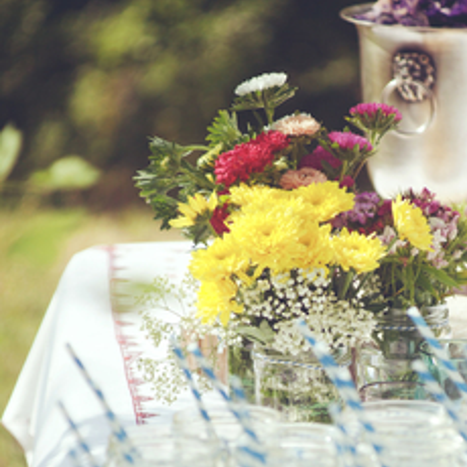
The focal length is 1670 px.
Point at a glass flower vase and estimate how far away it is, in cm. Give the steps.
Location: (295, 384)
Opposite edges: (254, 366), (340, 403)
Apparent size = sqrt((340 - 254)^2 + (403 - 366)^2) = 94 px
Physical size: about 7.0 cm
Distance = focal length * physical size / apparent size = 1670 * 7.0 / 94 = 124.4 cm
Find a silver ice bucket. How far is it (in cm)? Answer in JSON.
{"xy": [459, 110], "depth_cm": 166.5}
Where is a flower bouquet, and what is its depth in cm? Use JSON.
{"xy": [303, 228], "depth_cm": 125.3}
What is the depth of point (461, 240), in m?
1.345
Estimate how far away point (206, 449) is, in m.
1.019
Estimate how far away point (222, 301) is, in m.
1.278
